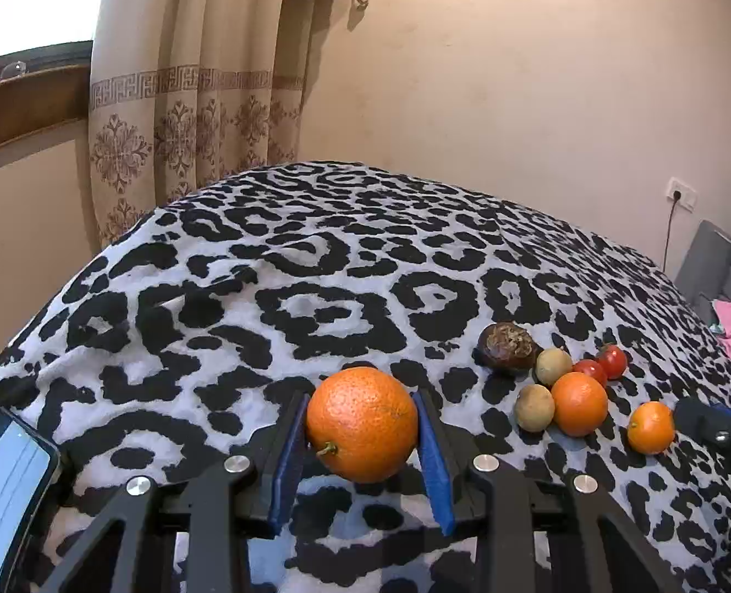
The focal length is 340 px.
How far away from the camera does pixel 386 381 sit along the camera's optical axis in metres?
0.104

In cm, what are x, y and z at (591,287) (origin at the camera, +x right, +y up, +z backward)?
(25.1, 1.3, -31.7)

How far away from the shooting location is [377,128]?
3.628ft

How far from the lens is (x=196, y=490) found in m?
0.062

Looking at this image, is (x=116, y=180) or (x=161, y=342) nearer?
(x=161, y=342)

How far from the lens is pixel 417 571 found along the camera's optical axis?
3.93 inches

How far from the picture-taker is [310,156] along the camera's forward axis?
1214 millimetres

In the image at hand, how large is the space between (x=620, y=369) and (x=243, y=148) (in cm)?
96.5

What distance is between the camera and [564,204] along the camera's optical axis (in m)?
1.055

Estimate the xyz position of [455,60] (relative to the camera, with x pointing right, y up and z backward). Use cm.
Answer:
(30.3, 80.0, -91.3)

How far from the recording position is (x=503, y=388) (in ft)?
0.630

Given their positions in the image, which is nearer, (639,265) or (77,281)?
(77,281)

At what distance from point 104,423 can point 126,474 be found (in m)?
0.031

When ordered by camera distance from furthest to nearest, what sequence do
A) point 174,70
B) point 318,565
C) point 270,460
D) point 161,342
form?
point 174,70 → point 161,342 → point 318,565 → point 270,460

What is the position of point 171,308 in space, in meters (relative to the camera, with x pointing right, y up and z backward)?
(-0.115, -0.006, -0.179)

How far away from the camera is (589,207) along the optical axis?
1028 mm

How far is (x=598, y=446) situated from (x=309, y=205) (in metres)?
0.338

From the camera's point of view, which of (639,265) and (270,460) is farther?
(639,265)

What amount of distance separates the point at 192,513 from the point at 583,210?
135.3 cm

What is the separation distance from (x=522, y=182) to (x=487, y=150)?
0.170 metres

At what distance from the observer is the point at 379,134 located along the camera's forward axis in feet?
3.653

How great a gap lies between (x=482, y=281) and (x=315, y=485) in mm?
217

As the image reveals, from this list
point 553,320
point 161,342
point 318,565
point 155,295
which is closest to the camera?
point 318,565
